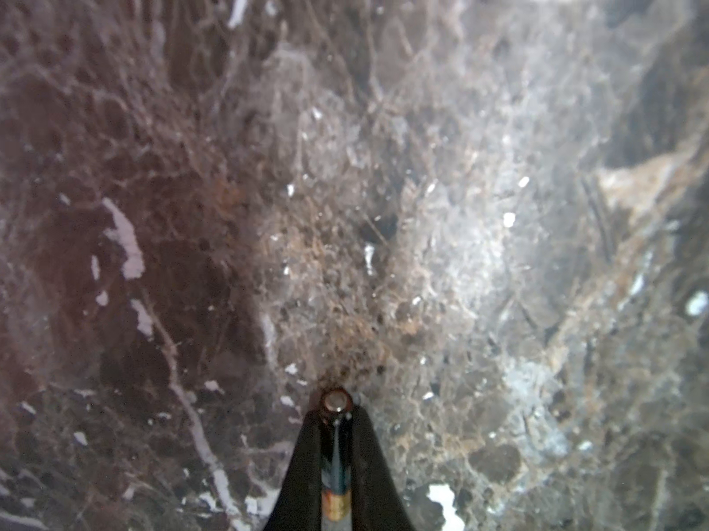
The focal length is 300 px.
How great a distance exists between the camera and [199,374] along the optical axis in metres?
0.092

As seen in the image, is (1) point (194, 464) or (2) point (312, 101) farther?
(1) point (194, 464)

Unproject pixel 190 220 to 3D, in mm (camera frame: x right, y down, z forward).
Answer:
(-42, -11, 74)

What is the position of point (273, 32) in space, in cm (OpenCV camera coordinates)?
(-1.7, -4.5, 6.0)

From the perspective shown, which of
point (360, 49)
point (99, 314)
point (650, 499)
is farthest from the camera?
point (650, 499)

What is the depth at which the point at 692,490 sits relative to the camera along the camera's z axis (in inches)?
4.08

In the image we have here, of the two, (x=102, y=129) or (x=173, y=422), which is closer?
(x=102, y=129)

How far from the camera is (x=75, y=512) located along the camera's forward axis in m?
0.121

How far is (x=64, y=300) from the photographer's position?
0.275 ft

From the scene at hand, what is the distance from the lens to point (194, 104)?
6.5 centimetres

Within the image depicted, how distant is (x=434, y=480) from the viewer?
0.106 meters

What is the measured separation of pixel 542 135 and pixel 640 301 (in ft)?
0.161

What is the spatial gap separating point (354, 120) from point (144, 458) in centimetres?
13.1

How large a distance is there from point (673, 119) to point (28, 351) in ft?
0.598

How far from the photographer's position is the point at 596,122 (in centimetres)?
6.5

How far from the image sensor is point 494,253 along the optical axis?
0.076 m

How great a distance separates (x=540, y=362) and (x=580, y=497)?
2.18 inches

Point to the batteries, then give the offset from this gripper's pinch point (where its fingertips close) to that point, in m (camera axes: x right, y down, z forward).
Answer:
(336, 402), offset (0.001, -0.010, -0.005)
